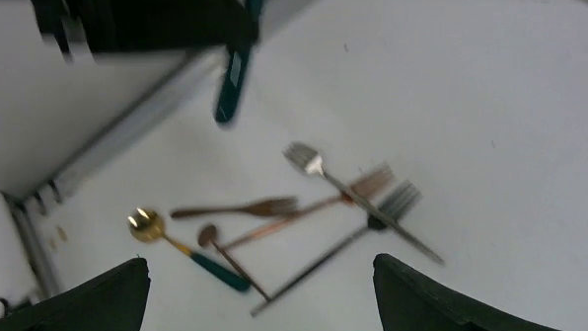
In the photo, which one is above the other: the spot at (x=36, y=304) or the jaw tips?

The jaw tips appear above the spot at (x=36, y=304) in the photo.

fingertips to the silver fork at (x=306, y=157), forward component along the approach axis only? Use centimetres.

About 26.3 cm along the axis.

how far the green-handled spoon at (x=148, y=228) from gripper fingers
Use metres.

Close to 0.362 m.

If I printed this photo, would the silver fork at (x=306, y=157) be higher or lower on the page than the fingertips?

In the photo, the silver fork at (x=306, y=157) appears higher than the fingertips.

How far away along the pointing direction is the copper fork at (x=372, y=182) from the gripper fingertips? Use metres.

The copper fork at (x=372, y=182): 0.220 m.

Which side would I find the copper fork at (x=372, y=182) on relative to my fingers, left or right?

From what I can see, right.

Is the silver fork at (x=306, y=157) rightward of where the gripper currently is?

yes

